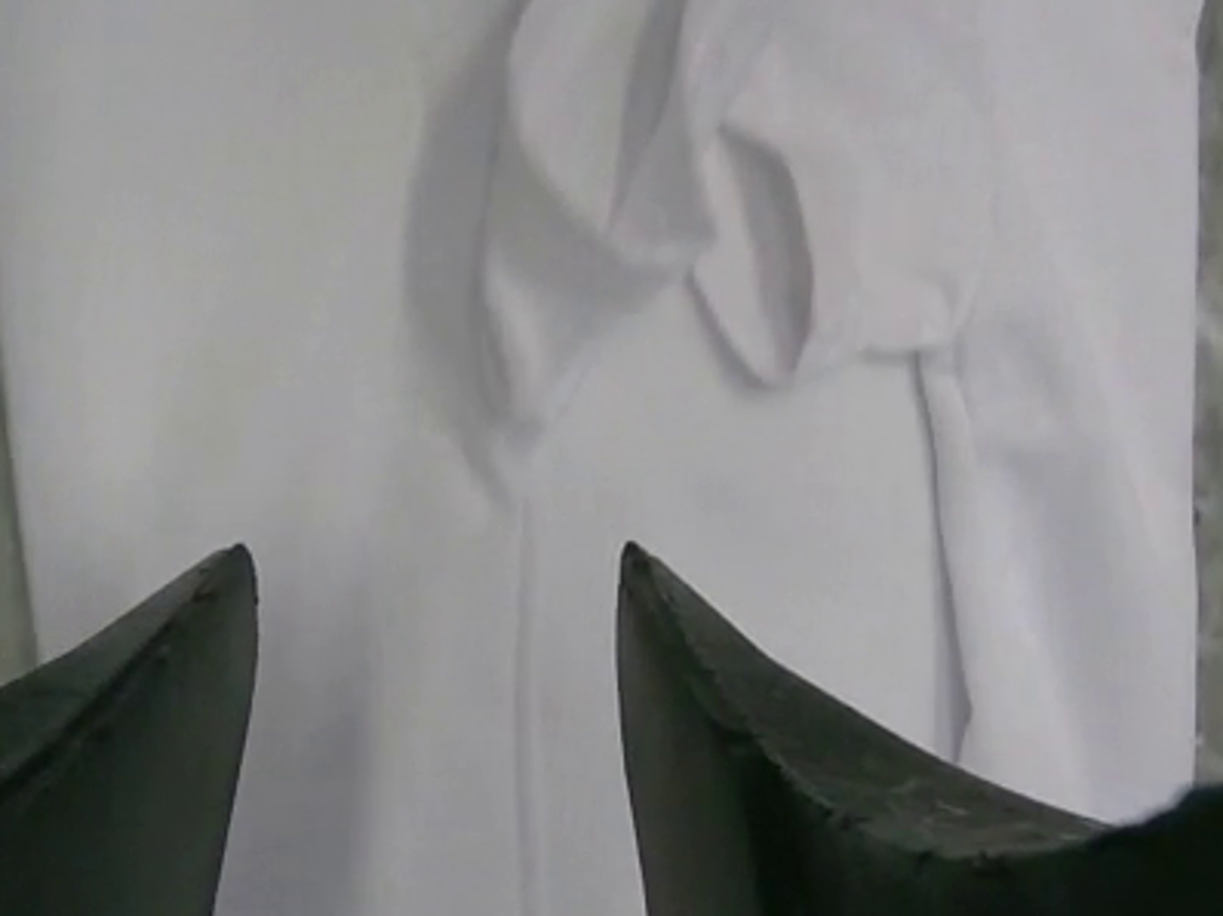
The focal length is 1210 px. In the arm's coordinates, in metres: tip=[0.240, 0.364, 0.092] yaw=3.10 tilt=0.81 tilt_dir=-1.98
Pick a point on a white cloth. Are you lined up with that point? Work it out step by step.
White cloth: at (493, 84)
Where the gripper would land if lowered straight down: (298, 479)
Gap right in the picture ≈ 0.037 m
Gap up in the picture ≈ 0.073 m
Picture right, in the arm's axes = (cos(yaw), sin(yaw)) = (cos(3.10), sin(3.10)) = (-0.999, 0.042)
Picture up, in the arm's axes = (-sin(yaw), cos(yaw)) = (-0.042, -0.999)
Move = gap right · picture right + gap up · picture up = 0.037 · (-0.999, 0.042) + 0.073 · (-0.042, -0.999) = (-0.040, -0.071) m
Goal = tip + move = (0.240, 0.364) + (-0.040, -0.071) = (0.200, 0.293) m
Distance to move = √((-0.040)² + (-0.071)²) = 0.081 m
Lined up (within 0.02 m)? 0.081 ≥ 0.02, so no
